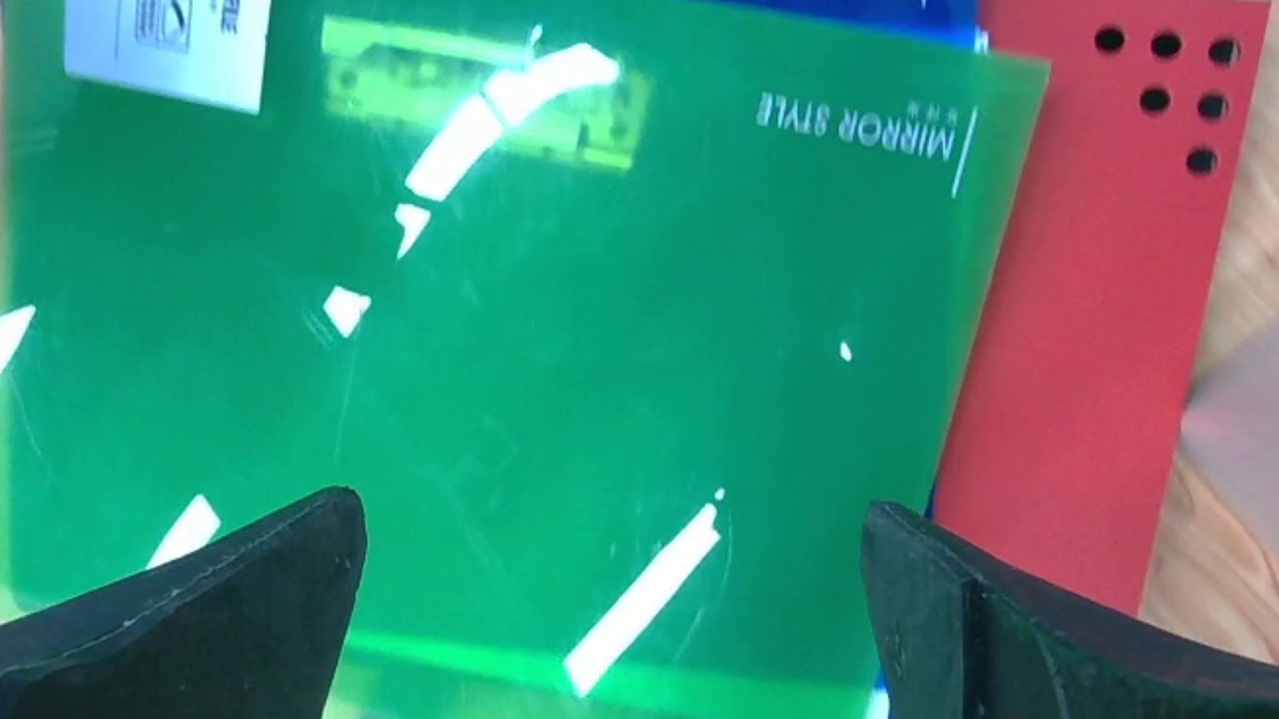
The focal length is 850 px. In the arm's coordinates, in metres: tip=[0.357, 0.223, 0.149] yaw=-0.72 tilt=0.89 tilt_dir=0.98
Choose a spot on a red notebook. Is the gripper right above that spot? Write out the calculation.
Red notebook: pixel (1081, 366)
Where the gripper would land: (682, 471)
Offset right in the picture ~ 0.115 m
Offset up in the picture ~ 0.030 m
Picture right, in the arm's axes = (cos(yaw), sin(yaw)) = (cos(-0.72), sin(-0.72)) = (0.752, -0.659)
Picture up, in the arm's axes = (-sin(yaw), cos(yaw)) = (0.659, 0.752)
Move = offset right * picture right + offset up * picture up = 0.115 * (0.752, -0.659) + 0.030 * (0.659, 0.752) = (0.106, -0.053) m
New position = tip + move = (0.357, 0.223) + (0.106, -0.053) = (0.463, 0.170) m
Distance to move = sqrt(0.106**2 + (-0.053)**2) = 0.119 m
Lined up (within 0.02 m)? 0.119 >= 0.02, so no
